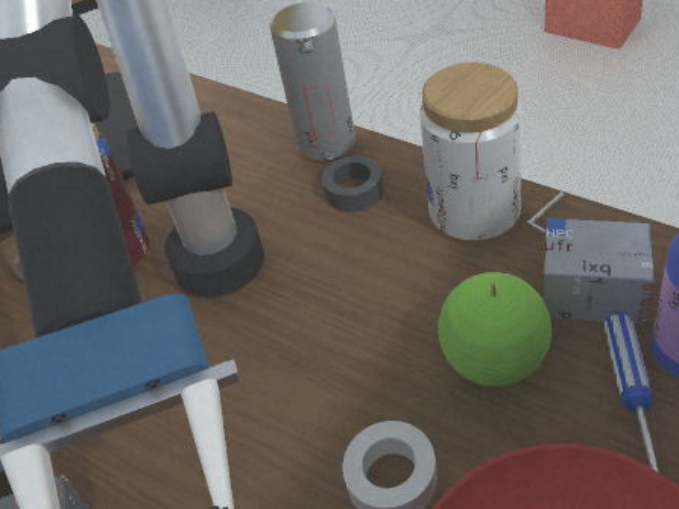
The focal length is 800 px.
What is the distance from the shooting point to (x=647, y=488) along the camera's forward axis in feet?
1.439

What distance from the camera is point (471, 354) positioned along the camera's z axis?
19.47 inches

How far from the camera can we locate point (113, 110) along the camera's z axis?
796 millimetres

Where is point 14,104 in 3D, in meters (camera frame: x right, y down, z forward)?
(-0.145, -0.068, 0.373)

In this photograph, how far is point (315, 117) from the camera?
674 millimetres

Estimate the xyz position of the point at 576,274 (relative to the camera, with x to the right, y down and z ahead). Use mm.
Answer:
(158, 13, 524)

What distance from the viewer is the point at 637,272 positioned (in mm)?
516

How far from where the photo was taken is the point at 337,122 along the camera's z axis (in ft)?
2.243

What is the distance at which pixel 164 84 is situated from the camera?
516 millimetres

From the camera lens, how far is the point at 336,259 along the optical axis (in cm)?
63.2

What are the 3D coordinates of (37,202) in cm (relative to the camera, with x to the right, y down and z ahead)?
(-12.4, -2.2, 34.7)

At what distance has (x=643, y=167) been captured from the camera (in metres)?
1.824
